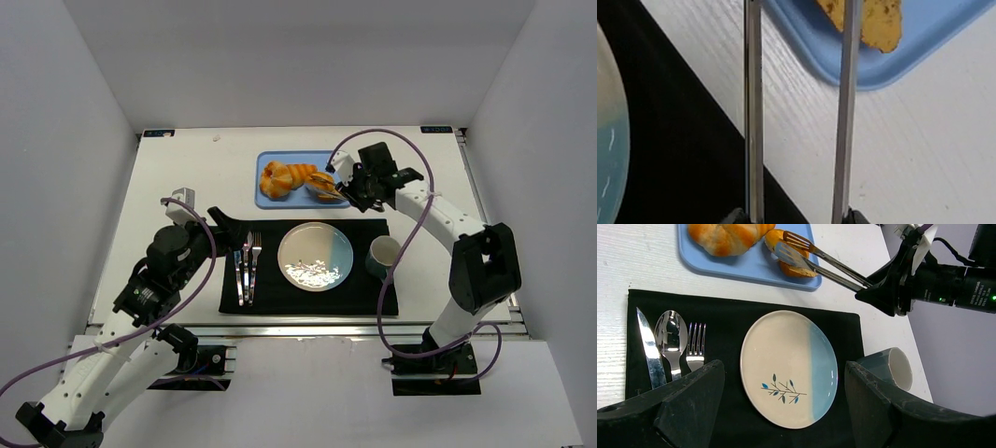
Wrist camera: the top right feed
<question>Give the along-axis distance from the fingertip plane to the flat brown slice seen at (879, 3).</question>
<answer>12.0 centimeters</answer>
<question>You're trying to reach the flat brown slice seen at (879, 3). Move left or right?</question>
<answer>Right</answer>
